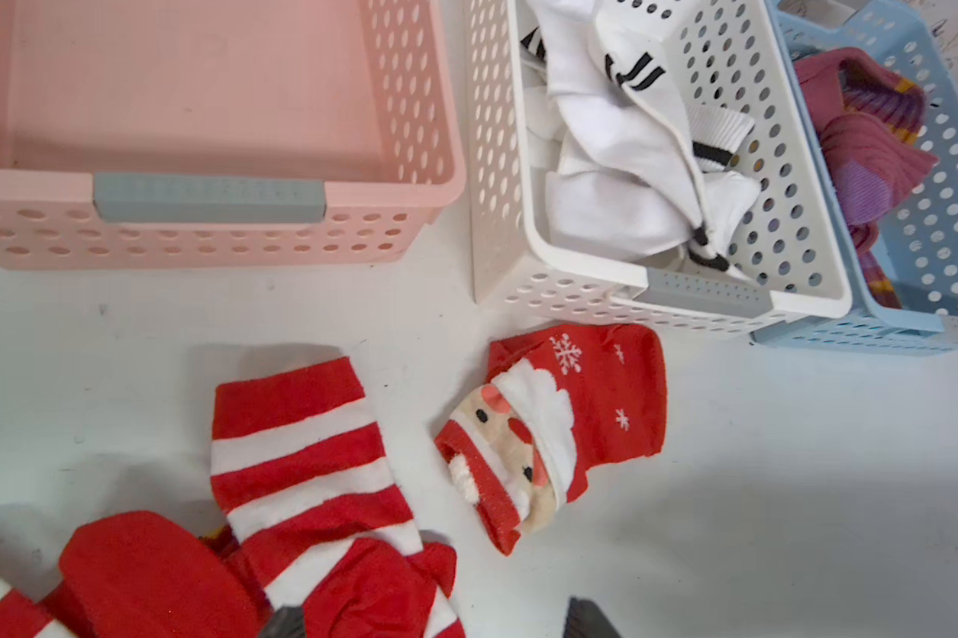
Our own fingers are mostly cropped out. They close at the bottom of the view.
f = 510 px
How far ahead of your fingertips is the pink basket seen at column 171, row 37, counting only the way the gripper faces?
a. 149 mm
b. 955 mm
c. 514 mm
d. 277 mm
d. 277 mm

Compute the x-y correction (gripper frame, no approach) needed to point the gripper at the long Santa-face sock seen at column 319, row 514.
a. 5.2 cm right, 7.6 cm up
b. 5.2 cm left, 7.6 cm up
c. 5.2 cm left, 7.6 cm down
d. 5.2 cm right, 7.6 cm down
c. 5.2 cm left, 7.6 cm down

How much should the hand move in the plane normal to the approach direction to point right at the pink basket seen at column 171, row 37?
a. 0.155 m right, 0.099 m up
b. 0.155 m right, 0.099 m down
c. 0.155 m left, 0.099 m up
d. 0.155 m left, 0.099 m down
c. 0.155 m left, 0.099 m up

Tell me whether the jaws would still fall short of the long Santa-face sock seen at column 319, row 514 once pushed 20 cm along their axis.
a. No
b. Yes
a. No

